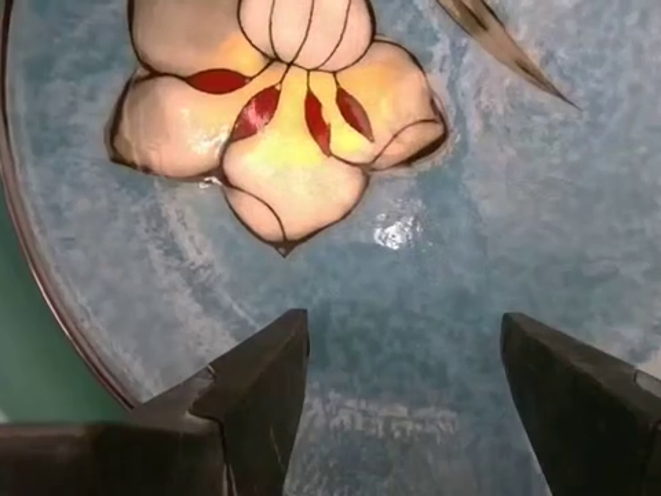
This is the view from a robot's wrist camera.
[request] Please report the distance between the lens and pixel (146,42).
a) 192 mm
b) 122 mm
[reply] b) 122 mm
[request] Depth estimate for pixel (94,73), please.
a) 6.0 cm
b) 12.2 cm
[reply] b) 12.2 cm
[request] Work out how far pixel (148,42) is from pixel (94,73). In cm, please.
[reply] 1.6 cm
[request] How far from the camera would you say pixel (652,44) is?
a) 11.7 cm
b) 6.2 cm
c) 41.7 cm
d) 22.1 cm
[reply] a) 11.7 cm
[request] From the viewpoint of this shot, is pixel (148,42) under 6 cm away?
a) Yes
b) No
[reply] b) No
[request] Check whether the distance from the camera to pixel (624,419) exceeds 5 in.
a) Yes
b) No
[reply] b) No
